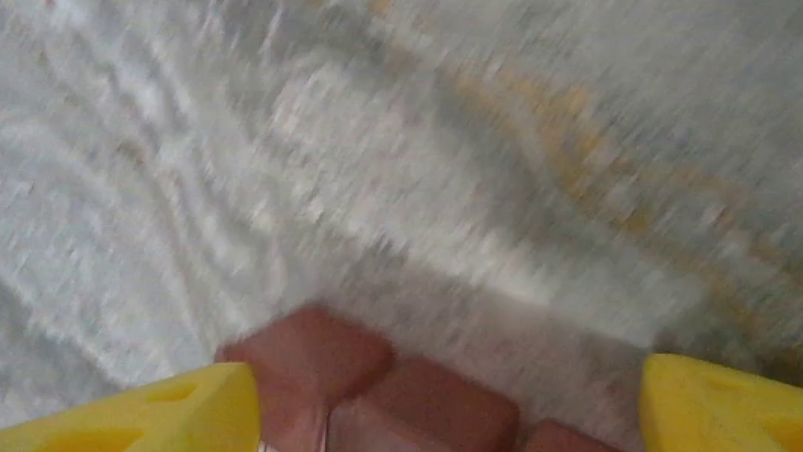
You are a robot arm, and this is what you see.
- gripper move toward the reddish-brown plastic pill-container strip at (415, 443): Left by 0.005 m, down by 0.009 m, back by 0.003 m.
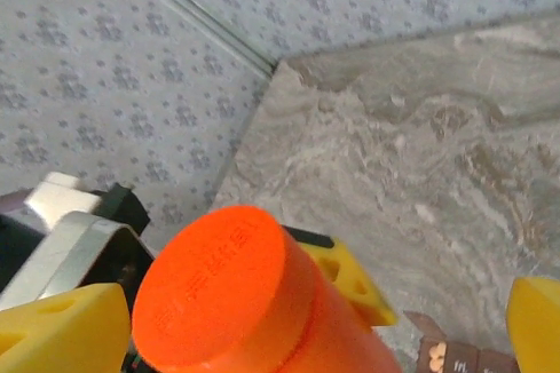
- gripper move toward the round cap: Left by 0.023 m, down by 0.014 m, forward by 0.013 m.
